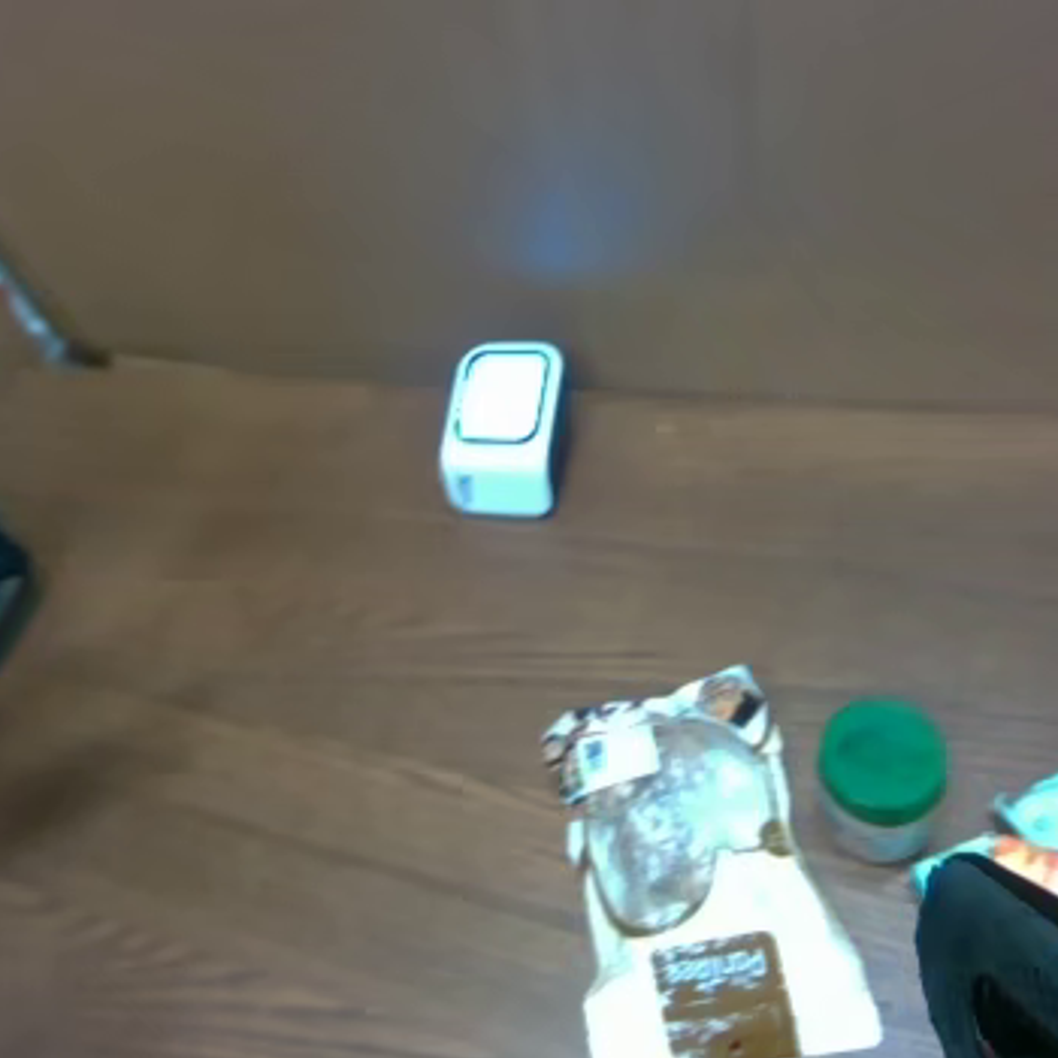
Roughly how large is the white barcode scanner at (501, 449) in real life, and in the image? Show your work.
Real size ≈ 14.3 cm
Edges: (501, 343), (501, 515)
Apparent size = 515 - 343 = 172 px
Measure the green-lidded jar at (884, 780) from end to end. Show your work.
Real size ≈ 9.4 cm
Edges: (884, 699), (884, 863)
Apparent size = 863 - 699 = 164 px
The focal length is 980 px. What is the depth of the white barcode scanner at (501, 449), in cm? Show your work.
Distance = focal length · real size / apparent size = 980 · 14.3 / 172 = 81.5 cm
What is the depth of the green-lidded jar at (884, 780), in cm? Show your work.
Distance = focal length · real size / apparent size = 980 · 9.4 / 164 = 56.2 cm
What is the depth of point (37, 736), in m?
0.82
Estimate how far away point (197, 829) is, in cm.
72.0
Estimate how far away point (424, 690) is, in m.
0.74
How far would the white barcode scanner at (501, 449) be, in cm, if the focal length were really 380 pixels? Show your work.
Distance = focal length · real size / apparent size = 380 · 14.3 / 172 = 31.6 cm
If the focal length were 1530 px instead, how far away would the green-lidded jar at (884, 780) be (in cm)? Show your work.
Distance = focal length · real size / apparent size = 1530 · 9.4 / 164 = 87.7 cm
